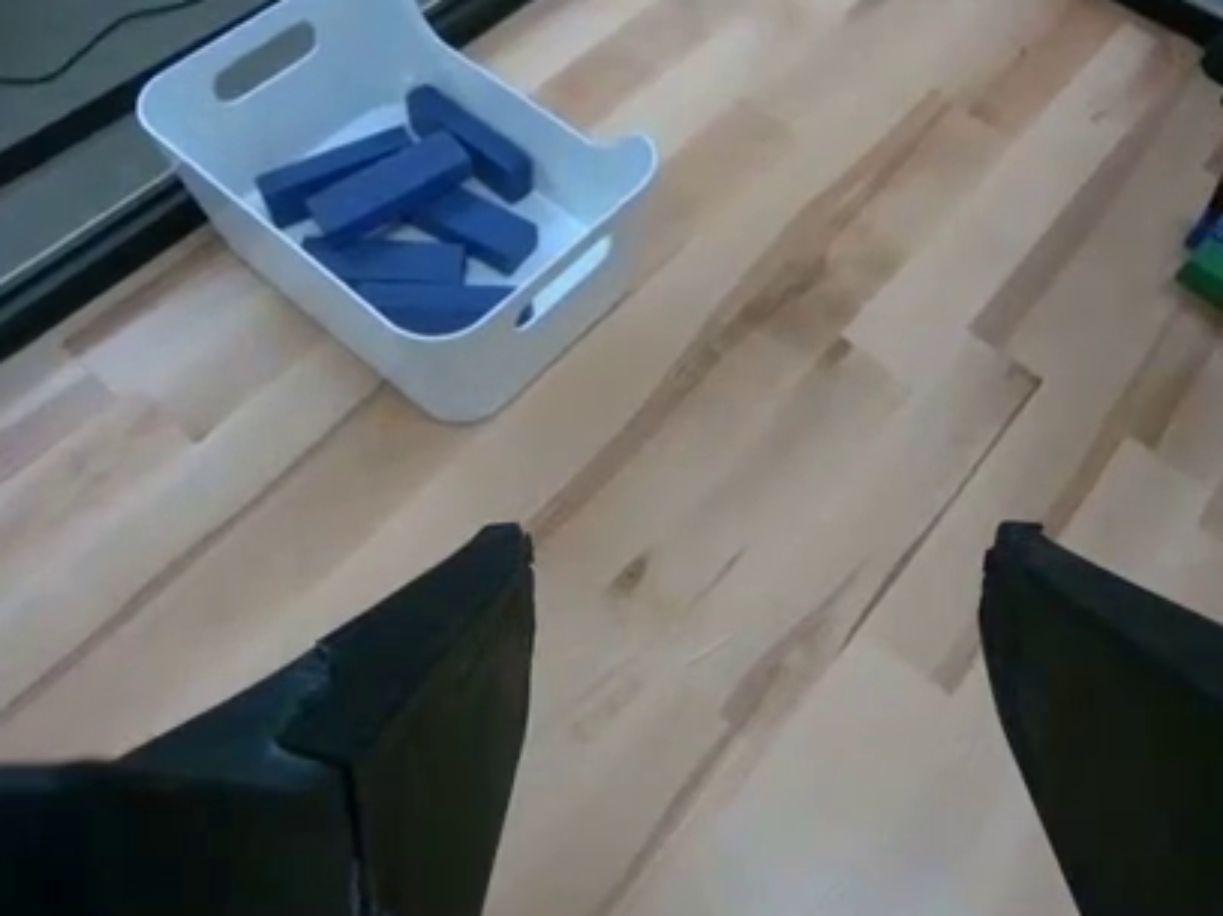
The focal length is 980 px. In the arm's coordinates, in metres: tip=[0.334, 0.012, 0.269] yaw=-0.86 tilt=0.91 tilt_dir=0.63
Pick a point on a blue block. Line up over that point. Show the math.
Blue block: at (500, 160)
Going straight down, the gripper lands at: (628, 866)
Error right in the image ≈ -0.070 m
Error up in the image ≈ 0.303 m
Image right, in the arm's axes = (cos(yaw), sin(yaw)) = (cos(-0.86), sin(-0.86)) = (0.652, -0.758)
Image up, in the arm's axes = (-sin(yaw), cos(yaw)) = (0.758, 0.652)
Move = error right × image right + error up × image up = -0.070 × (0.652, -0.758) + 0.303 × (0.758, 0.652) = (0.184, 0.251) m
New position = tip + move = (0.334, 0.012) + (0.184, 0.251) = (0.518, 0.263) m
Length of the move = √(0.184² + 0.251²) = 0.311 m
Lined up already (within 0.02 m)? 0.311 ≥ 0.02, so no
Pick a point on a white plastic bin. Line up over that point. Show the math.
White plastic bin: at (347, 46)
Going straight down, the gripper lands at: (628, 866)
Error right in the image ≈ -0.148 m
Error up in the image ≈ 0.356 m
Image right, in the arm's axes = (cos(yaw), sin(yaw)) = (cos(-0.86), sin(-0.86)) = (0.652, -0.758)
Image up, in the arm's axes = (-sin(yaw), cos(yaw)) = (0.758, 0.652)
Move = error right × image right + error up × image up = -0.148 × (0.652, -0.758) + 0.356 × (0.758, 0.652) = (0.173, 0.344) m
New position = tip + move = (0.334, 0.012) + (0.173, 0.344) = (0.507, 0.356) m
Length of the move = √(0.173² + 0.344²) = 0.385 m
Lined up already (within 0.02 m)? 0.385 ≥ 0.02, so no
